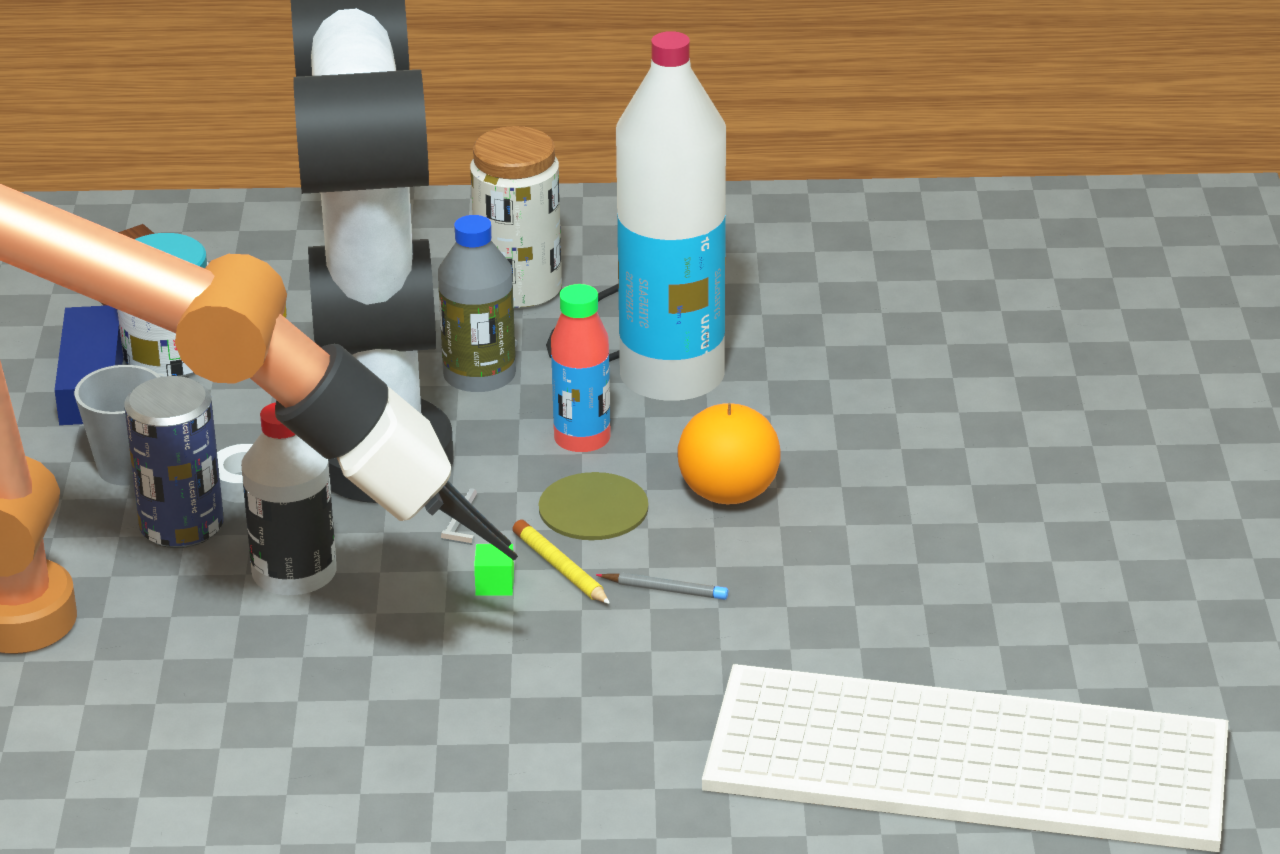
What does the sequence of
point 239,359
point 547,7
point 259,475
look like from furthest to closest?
point 547,7
point 259,475
point 239,359

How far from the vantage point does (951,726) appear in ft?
7.385

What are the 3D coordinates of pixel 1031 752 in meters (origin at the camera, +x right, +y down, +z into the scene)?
(0.275, 0.229, 2.230)

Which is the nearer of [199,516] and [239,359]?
[239,359]

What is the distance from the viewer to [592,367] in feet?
8.280

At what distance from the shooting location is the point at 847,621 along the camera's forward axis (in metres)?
2.380

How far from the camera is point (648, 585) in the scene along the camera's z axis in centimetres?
241.0

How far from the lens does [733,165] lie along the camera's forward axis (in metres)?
4.445

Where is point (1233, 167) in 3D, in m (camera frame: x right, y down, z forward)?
(0.828, -0.362, 4.427)

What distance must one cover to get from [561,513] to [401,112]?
37.3cm

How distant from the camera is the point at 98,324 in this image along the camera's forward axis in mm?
2669

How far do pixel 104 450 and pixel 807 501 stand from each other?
1.831ft

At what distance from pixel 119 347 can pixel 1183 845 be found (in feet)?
3.323

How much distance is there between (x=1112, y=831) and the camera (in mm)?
2169

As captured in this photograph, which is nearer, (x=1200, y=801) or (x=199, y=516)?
(x=1200, y=801)

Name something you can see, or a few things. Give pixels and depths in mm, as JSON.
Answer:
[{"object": "bottle", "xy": [671, 230], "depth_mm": 2536}]

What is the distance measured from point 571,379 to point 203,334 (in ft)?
1.485

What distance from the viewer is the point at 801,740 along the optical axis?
2.240 metres
